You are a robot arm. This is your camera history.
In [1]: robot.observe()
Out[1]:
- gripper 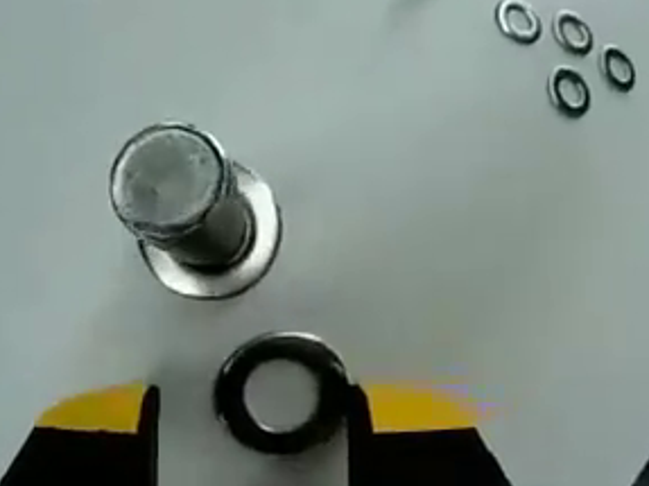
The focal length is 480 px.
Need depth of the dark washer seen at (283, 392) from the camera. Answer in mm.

133 millimetres.

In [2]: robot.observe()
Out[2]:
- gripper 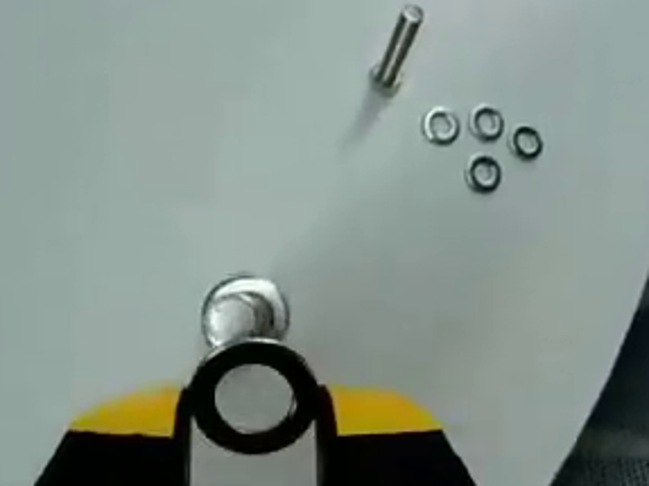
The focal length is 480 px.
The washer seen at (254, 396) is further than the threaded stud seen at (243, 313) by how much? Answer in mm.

63 millimetres.

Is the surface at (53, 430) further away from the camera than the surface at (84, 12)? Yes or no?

No.

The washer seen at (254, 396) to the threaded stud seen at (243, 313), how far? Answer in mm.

79 millimetres.

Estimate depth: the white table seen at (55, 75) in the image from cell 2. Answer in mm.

220 millimetres.

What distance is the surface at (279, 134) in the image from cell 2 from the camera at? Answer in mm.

227 millimetres.

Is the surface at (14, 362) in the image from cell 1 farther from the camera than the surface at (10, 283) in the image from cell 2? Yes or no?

No.

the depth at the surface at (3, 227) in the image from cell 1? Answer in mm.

126 millimetres.

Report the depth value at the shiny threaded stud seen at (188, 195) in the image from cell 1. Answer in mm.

68 millimetres.

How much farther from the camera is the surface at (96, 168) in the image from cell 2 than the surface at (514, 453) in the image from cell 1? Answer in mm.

74 millimetres.

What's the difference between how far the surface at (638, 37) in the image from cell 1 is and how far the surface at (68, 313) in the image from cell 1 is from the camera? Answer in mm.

42 millimetres.

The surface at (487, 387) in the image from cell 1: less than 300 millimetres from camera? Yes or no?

Yes.

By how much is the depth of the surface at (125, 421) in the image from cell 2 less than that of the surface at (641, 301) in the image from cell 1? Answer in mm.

70 millimetres.

